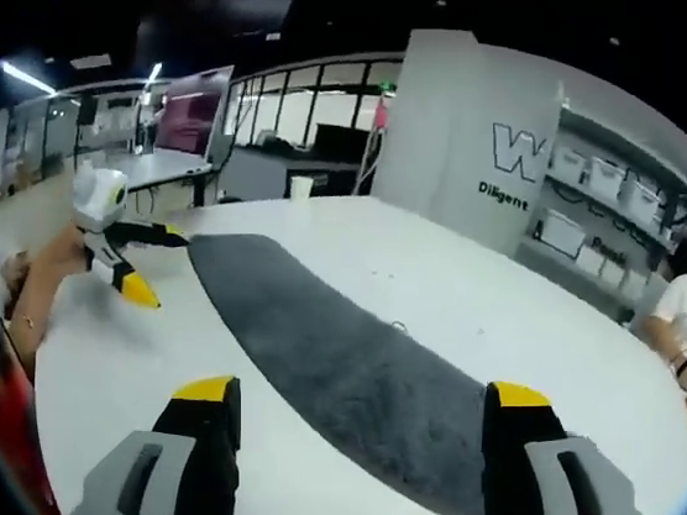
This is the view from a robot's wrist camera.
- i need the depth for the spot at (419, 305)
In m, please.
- 0.430 meters.
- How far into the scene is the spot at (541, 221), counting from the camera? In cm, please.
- 172.2 centimeters.
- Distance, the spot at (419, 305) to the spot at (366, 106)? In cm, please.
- 379.5 centimeters.
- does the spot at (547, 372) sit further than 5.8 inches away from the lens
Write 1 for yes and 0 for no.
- 1
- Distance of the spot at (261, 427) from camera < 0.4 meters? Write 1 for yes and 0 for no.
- 1
